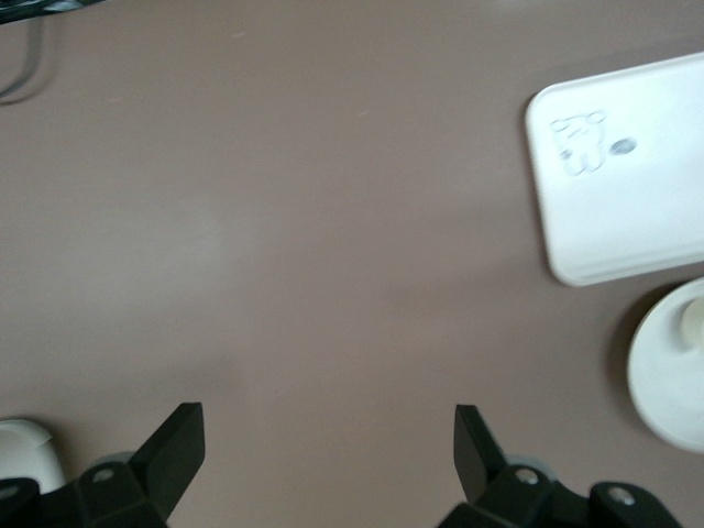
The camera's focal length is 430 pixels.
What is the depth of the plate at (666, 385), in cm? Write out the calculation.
Physical size ≈ 16.6 cm
Opposite edges: (665, 297), (665, 440)
Size in pixels = 440 - 297 = 143 px
Depth = focal length · physical size / size in pixels = 430 · 16.6 / 143 = 49.9 cm
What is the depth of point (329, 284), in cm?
48.6
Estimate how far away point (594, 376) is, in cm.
49.6
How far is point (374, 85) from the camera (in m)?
0.46
